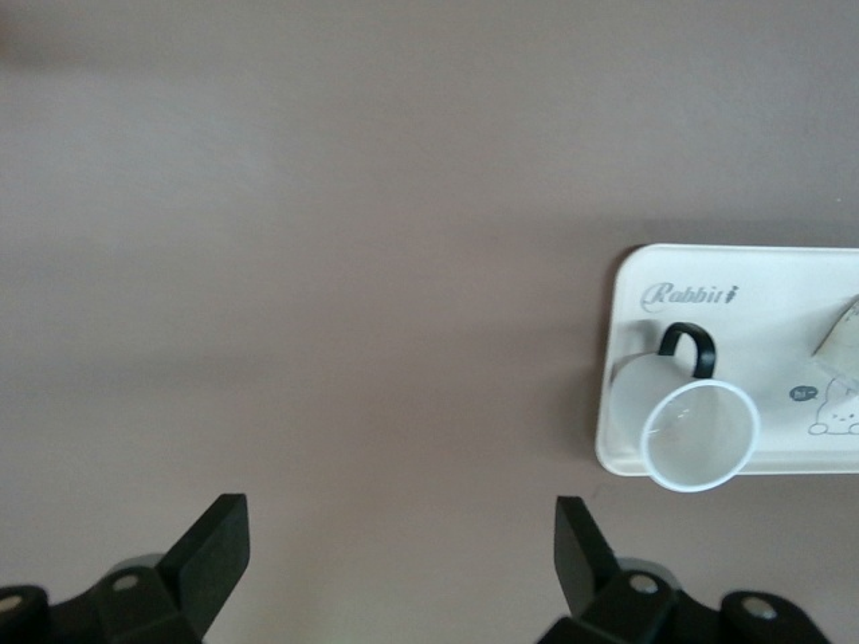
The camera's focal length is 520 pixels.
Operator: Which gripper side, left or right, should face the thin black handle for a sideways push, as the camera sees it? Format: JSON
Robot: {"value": "right"}
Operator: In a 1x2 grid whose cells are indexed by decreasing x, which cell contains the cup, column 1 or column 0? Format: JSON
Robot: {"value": "column 0"}
